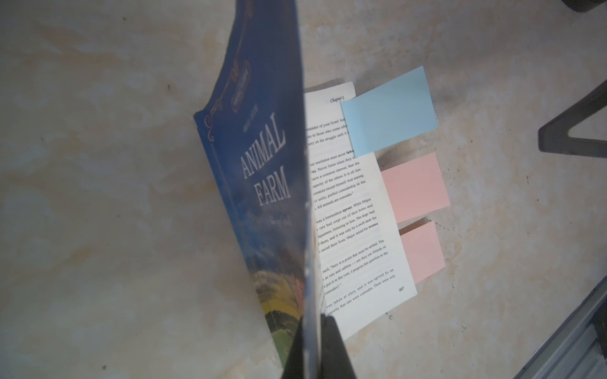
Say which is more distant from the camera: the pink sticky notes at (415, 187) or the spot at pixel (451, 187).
The spot at pixel (451, 187).
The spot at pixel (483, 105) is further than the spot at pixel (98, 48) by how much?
11.3 cm.
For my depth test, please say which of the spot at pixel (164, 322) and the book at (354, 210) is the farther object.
The book at (354, 210).
